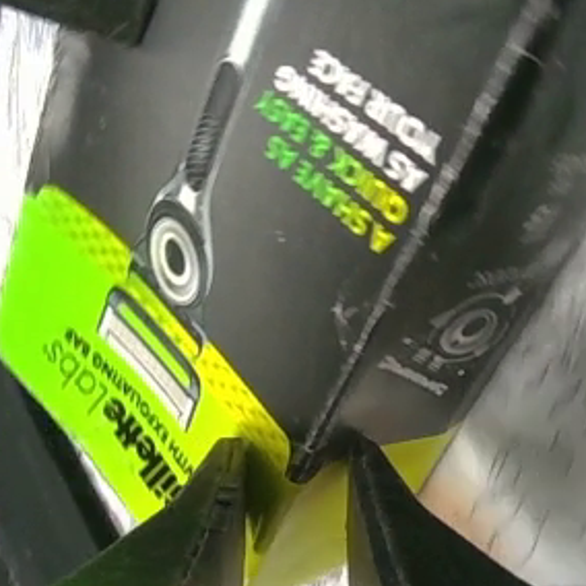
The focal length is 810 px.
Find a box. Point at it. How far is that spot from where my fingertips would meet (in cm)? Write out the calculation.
Where the fingertips would meet: pixel (300, 458), depth ≈ 14.9 cm
Box: pixel (370, 126), depth ≈ 11.7 cm
Forward = object depth − fingertip depth = 11.7 − 14.9 = -3.2 cm
Right of the fingertips ≈ 1.0 cm
Down from the fingertips ≈ -5.2 cm
Distance = √(forward² + right² + down²) = √((-3.2)² + 1.0² + (-5.2)²) = 6.2 cm
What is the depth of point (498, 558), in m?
0.175
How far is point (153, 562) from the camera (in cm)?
8.8
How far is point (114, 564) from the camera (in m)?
0.088
